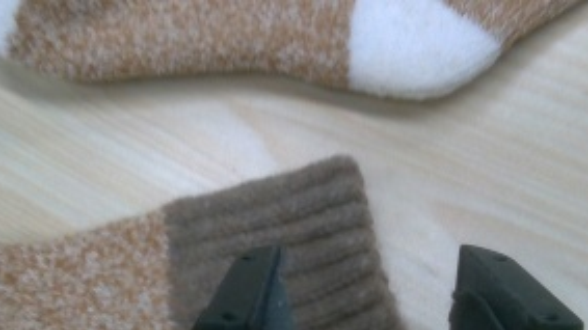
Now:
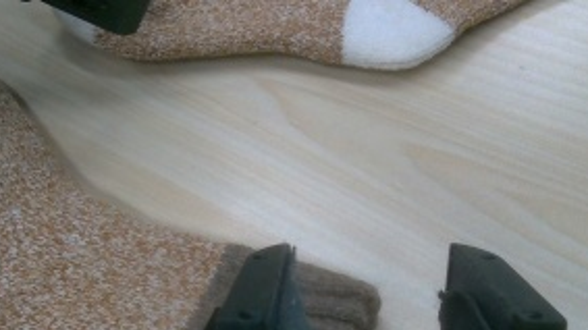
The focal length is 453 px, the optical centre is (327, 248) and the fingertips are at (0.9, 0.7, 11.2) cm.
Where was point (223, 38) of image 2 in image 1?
[186, 52]
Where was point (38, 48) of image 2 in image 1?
out of view
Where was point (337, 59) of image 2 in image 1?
[343, 84]
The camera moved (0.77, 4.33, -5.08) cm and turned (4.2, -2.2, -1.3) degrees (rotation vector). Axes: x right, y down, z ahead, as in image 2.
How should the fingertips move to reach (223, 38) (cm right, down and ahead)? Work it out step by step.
In image 1: (186, 52)
Lens distortion: small
Corrected for the turn = (186, 52) rotated by (-4.2, 2.2, 1.3) degrees = (212, 89)
Disparity in y = 89 - 38 = 51 px
Pixels from centre = 89 - 248 = -159 px
Depth = (focal length × move down - pixels from centre × move ahead) / disparity = (453 × 4.33 - (-159) × (-5.08)) / 51 = (1961.49 - 807.72) / 51 = 1153.77 / 51 = 22.6 cm
Right of the camera = (x - centre x) × depth / focal length = (223 - 327) × 22.6 / 453 = -5.2 cm
Down from the camera = (y - centre y) × depth / focal length = (38 - 248) × 22.6 / 453 = -10.5 cm
Offset = (right, down, depth) - fingertips = (-5.2, -10.5, 22.6) - (0.9, 0.7, 11.2) = (-6.1, -11.2, 11.4) cm
Is that point where the fingertips would close? no
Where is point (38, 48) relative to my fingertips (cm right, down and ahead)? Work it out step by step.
In image 1: out of view, so can't triangulate
Depth by eye ≈ 25.5 cm
Right of the camera ≈ -16.5 cm
Down from the camera ≈ -11.4 cm
Offset = (right, down, depth) - fingertips = (-16.5, -11.4, 25.5) - (0.9, 0.7, 11.2) = (-17.4, -12.1, 14.3) cm
Is that point where the fingertips would close? no
